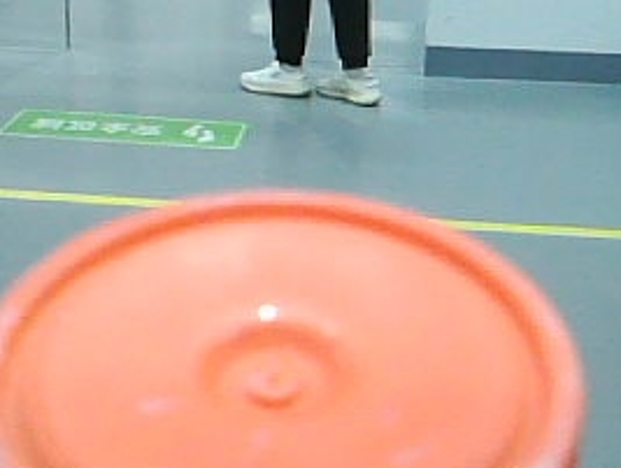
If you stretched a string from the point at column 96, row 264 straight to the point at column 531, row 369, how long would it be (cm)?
3.4 cm
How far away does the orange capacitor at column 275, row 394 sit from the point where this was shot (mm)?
80 mm
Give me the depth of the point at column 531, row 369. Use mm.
83 mm
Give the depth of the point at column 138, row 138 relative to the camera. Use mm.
3500 mm
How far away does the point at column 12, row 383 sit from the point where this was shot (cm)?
8.1 cm
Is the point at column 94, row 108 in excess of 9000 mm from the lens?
no
